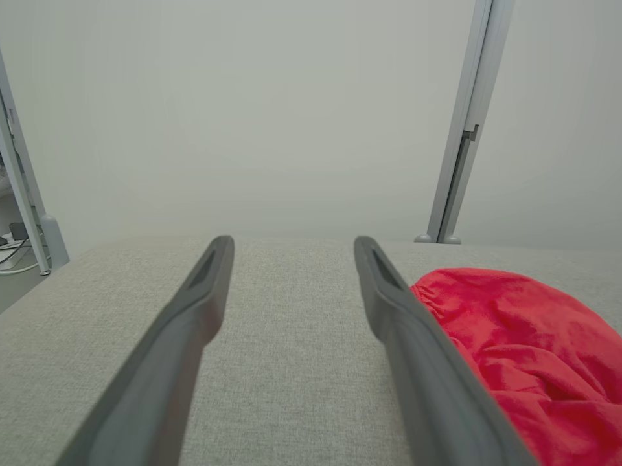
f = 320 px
<question>Please compute the straight-line distance between point x=335, y=69 and the metal frame leg near x=6, y=145. Reply in plain English.</question>
<answer>Close to 0.892 m.</answer>
<question>Quick one: depth of point x=335, y=69? Reply in plain English.</question>
<answer>Around 0.624 m.</answer>
<question>depth of the metal frame leg near x=6, y=145
Reply in plain English.</question>
<answer>Looks like 0.800 m.</answer>
<question>How far is the red shorts near x=537, y=350 from where the picture was taken? Reply in plain English.</question>
<answer>It's about 0.232 m away.</answer>
<question>Give me the range from the camera to point x=587, y=92. Reply in plain English.</question>
<answer>About 0.626 m from the camera.</answer>
<question>Given point x=334, y=196 and point x=437, y=356, return the one farther from the camera. Reply in plain English.</question>
<answer>Looks like point x=334, y=196.</answer>
